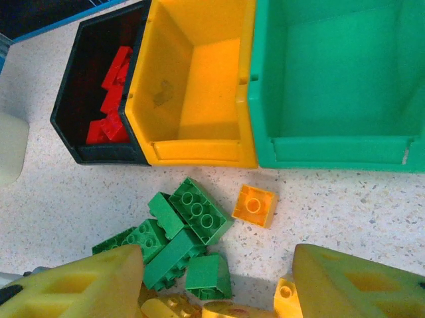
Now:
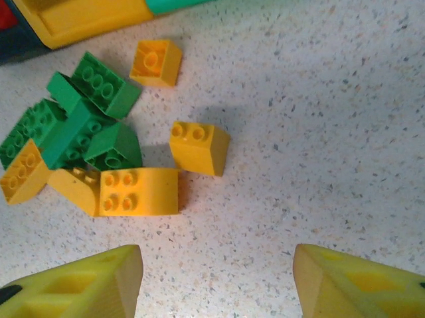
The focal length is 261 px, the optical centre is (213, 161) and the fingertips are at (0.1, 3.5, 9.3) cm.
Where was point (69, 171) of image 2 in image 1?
[164, 302]
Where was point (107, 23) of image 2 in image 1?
[214, 162]
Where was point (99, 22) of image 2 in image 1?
[207, 161]
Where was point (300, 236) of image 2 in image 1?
out of view
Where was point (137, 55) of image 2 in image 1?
[239, 197]
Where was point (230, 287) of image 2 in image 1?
out of view
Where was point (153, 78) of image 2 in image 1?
[254, 222]
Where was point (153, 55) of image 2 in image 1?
[256, 201]
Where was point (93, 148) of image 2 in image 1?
[193, 277]
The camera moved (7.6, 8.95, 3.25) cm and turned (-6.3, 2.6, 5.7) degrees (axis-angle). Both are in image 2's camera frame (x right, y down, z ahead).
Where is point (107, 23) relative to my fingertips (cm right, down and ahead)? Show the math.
Match in image 1: (214, 162)
Lens distortion: small
With the camera's turn undone = (214, 162) rotated by (6.3, -2.6, -5.7) degrees = (201, 134)
Parallax in y = 134 - 23 = 111 px
Pixels from centre = 134 - 161 = -27 px
Depth = (focal length * move down - pixels from centre * move ahead) / parallax = (261 * 8.95 - (-27) * 3.25) / 111 = (2335.95 - (-87.75)) / 111 = 2423.7 / 111 = 21.8 cm
Right of the camera: about -9.0 cm
Down from the camera: about -11.7 cm
From the fingertips = (right, down, depth) - fingertips = (-9.0, -11.7, 21.8) - (0.1, 3.5, 9.3) = (-9.1, -15.2, 12.5) cm
Would the fingertips close on that exact spot? no
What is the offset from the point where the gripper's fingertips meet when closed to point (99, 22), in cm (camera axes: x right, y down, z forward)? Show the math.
Match in image 1: (207, 161)
Lens distortion: small
With the camera's turn undone = (207, 161) rotated by (6.3, -2.6, -5.7) degrees = (194, 133)
Parallax in y = 133 - 22 = 111 px
Pixels from centre = 133 - 161 = -28 px
Depth = (focal length * move down - pixels from centre * move ahead) / parallax = (261 * 8.95 - (-28) * 3.25) / 111 = (2335.95 - (-91)) / 111 = 2426.95 / 111 = 21.9 cm
Right of the camera: about -9.7 cm
Down from the camera: about -11.9 cm
From the fingertips = (right, down, depth) - fingertips = (-9.7, -11.9, 21.9) - (0.1, 3.5, 9.3) = (-9.8, -15.4, 12.6) cm
Would the fingertips close on that exact spot? no
